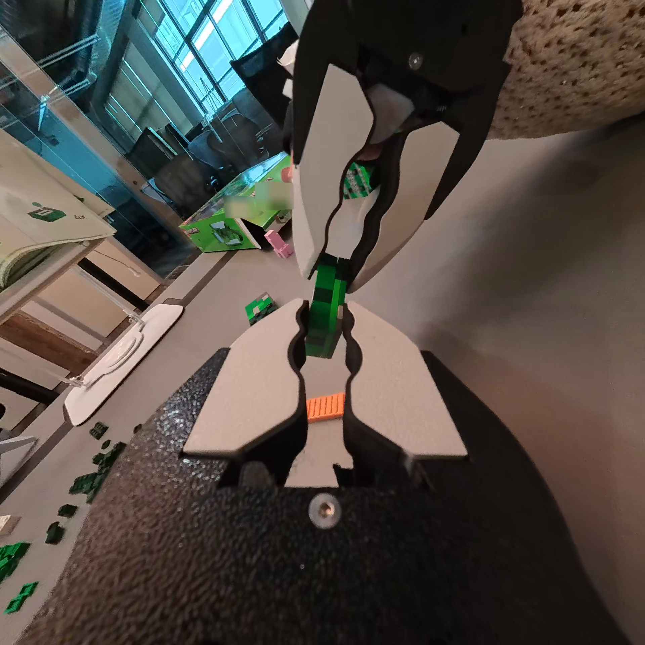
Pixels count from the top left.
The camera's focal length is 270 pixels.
For this photo, is the spot at pixel <239, 468> or the spot at pixel <33, 122> closer to the camera? Format: JSON
Answer: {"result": "spot at pixel <239, 468>"}
From where this photo was taken, how far away is the spot at pixel <166, 44>? I need it in metres. Format: JSON
Answer: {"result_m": 4.369}
Taking depth into account, what's the distance between the spot at pixel <133, 421> and the spot at pixel <182, 172>? I need it in metres. Format: JSON
Answer: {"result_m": 3.511}
How far is the spot at pixel <451, 420> away from the spot at pixel <166, 44>? I need it in metres. Format: JSON
Answer: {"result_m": 6.736}
Which object has the greater depth, the spot at pixel <505, 148> or the spot at pixel <182, 172>? Format: JSON
Answer: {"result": "spot at pixel <182, 172>"}
What's the distance from my viewpoint to the spot at pixel <451, 420>? I need it in metres. Format: JSON
Answer: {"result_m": 0.071}
